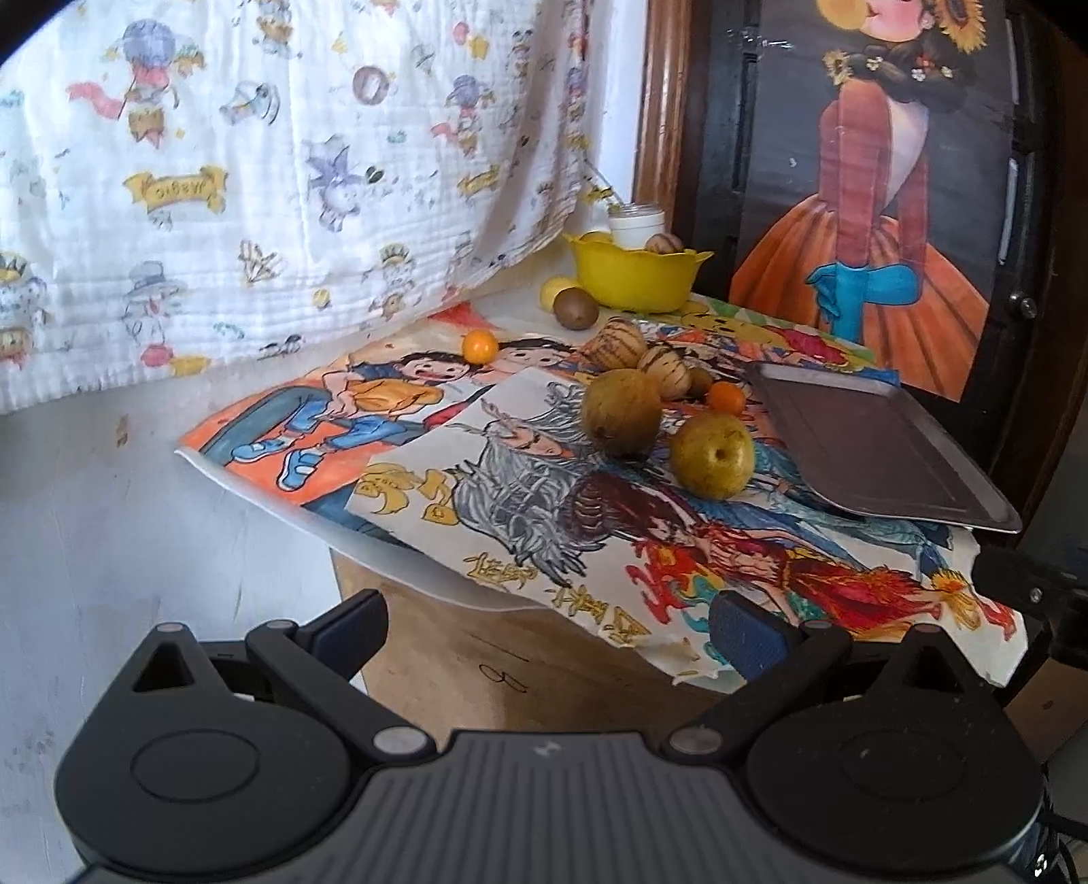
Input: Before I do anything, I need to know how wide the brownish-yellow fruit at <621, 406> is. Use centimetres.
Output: Somewhere near 5.1 cm.
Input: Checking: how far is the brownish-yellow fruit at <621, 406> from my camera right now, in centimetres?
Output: Maybe 30.3 cm.
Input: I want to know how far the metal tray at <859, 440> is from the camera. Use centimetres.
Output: Roughly 39.1 cm from the viewpoint.
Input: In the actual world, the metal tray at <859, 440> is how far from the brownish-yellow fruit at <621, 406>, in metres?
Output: Looks like 0.251 m.
